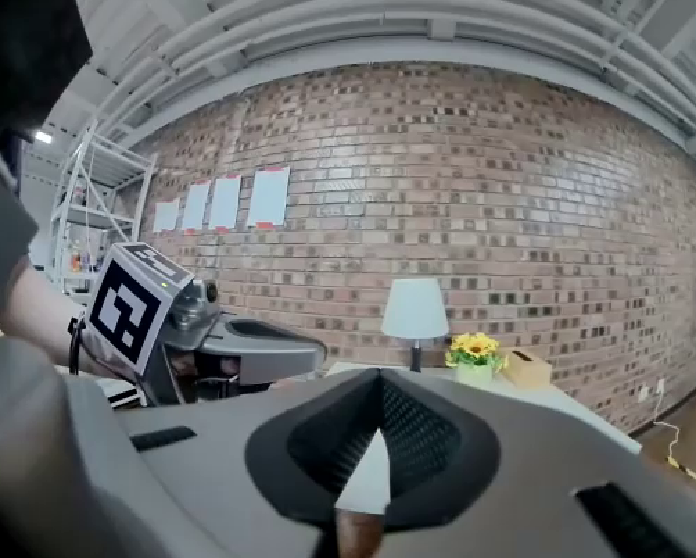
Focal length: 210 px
From the camera, how far is the lamp at 416,310?

~0.557 meters

Estimate the distance from the camera to the point at 526,397.

~0.438 meters

How much more depth does the point at 401,189 have than the point at 391,308?

~0.193 meters

What's the camera's distance to the point at 387,193?

~0.822 meters

what is distance of the point at 358,182 to the camera

~0.854 meters

How far back from the lens is the point at 376,293?

~0.830 meters

